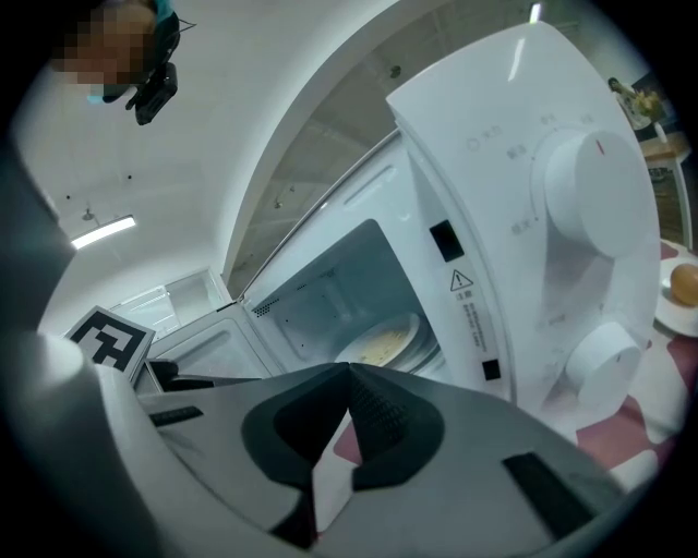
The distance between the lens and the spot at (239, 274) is 3.932 m.
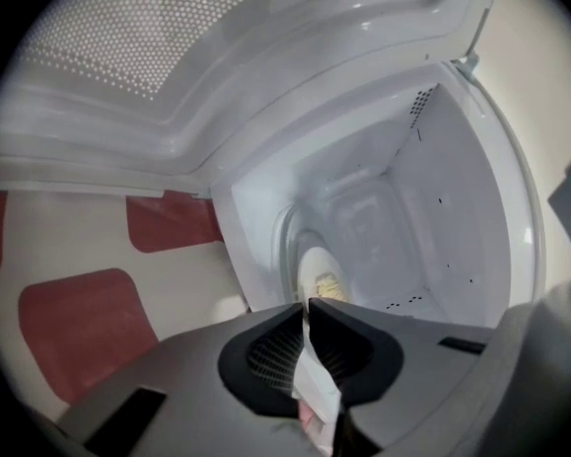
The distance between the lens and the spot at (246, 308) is 0.140 m.
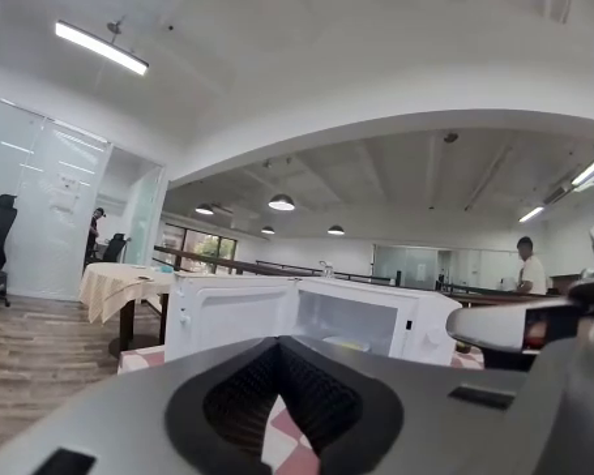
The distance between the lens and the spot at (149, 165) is 2.567 m.
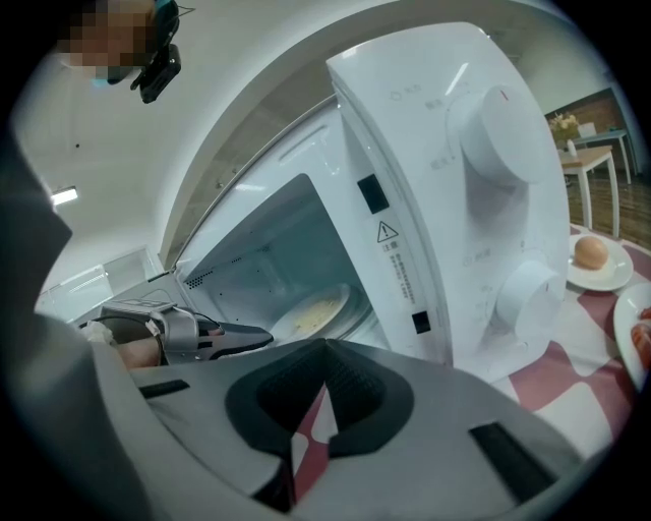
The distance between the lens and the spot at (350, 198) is 0.090 m.
